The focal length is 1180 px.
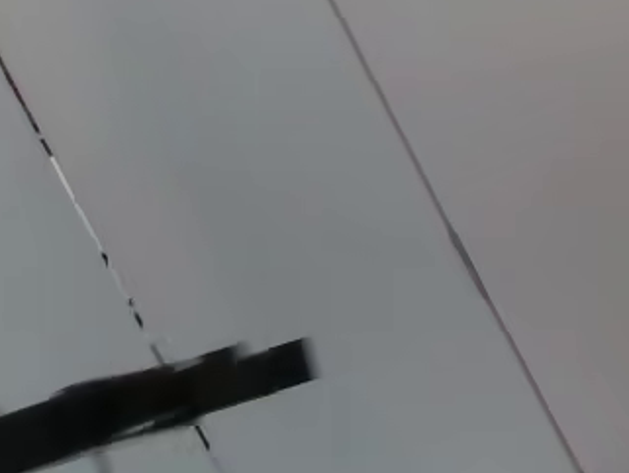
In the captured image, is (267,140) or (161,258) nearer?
(267,140)

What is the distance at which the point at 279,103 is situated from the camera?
0.812 meters

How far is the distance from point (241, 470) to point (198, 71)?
364 millimetres

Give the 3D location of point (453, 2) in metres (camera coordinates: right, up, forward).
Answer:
(0.076, 0.128, 0.676)

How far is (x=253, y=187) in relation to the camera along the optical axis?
865 mm

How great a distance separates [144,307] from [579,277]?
0.467m

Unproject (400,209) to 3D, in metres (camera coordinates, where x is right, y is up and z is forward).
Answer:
(0.055, 0.017, 0.765)

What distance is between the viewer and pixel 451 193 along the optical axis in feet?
2.393

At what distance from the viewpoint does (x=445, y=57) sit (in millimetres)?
693

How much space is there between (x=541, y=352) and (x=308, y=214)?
19.6 cm

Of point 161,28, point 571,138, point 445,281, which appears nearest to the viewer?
point 571,138

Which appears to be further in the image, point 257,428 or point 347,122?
point 257,428

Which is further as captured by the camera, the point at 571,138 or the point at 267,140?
the point at 267,140

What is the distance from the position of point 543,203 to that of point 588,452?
16.1 centimetres

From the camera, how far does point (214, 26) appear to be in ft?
2.720

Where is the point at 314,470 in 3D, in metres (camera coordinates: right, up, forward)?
(0.000, -0.187, 0.947)

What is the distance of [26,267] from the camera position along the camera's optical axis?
1.006 m

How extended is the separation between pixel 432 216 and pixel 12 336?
1.361 ft

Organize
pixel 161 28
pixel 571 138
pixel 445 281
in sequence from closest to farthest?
1. pixel 571 138
2. pixel 445 281
3. pixel 161 28

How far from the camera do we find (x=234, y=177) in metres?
0.878

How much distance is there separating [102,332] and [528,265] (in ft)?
1.486

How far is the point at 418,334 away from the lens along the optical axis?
0.797m

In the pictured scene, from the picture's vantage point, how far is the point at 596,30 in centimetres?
61.9
